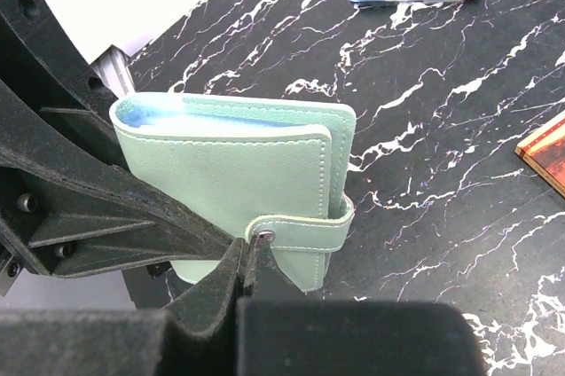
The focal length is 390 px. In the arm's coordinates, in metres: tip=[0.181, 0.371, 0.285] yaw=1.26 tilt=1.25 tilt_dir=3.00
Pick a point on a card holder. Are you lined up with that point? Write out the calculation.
Card holder: at (246, 156)
Spot straight below the gripper: (378, 297)
Error right in the image ≈ 0.018 m, after correcting for the viewing angle (in raw pixels, the point is left of the landing spot)
Error up in the image ≈ 0.019 m
Image right, in the arm's axes = (cos(yaw), sin(yaw)) = (cos(1.26), sin(1.26)) = (0.306, 0.952)
Image up, in the arm's axes = (-sin(yaw), cos(yaw)) = (-0.952, 0.306)
Move = error right * image right + error up * image up = 0.018 * (0.306, 0.952) + 0.019 * (-0.952, 0.306) = (-0.013, 0.023) m
Goal = tip + move = (0.181, 0.371) + (-0.013, 0.023) = (0.168, 0.394) m
Length of the move = sqrt((-0.013)^2 + 0.023^2) = 0.026 m
Lined up (within 0.02 m)? 0.026 >= 0.02, so no
